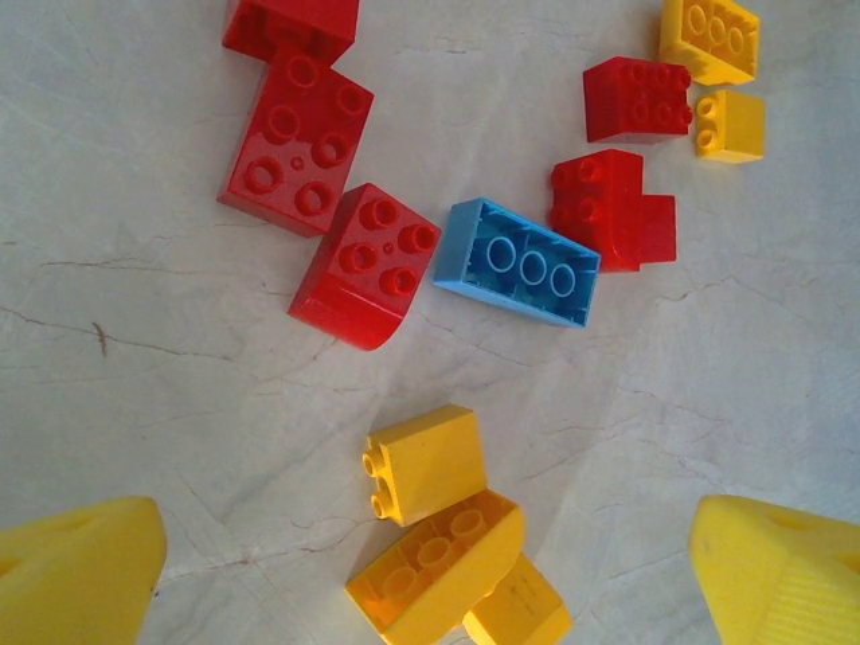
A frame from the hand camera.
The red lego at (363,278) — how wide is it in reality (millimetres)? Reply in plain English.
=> The span of the red lego at (363,278) from edge to edge is 35 mm.
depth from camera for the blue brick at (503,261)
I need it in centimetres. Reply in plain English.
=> Relative to the camera, the blue brick at (503,261) sits at a depth of 19.5 cm.
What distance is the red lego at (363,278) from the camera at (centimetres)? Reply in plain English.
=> The z-distance from the camera to the red lego at (363,278) is 16.9 cm.
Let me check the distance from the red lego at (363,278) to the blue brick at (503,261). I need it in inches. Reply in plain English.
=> The vector from the red lego at (363,278) to the blue brick at (503,261) has a length of 2.2 in.
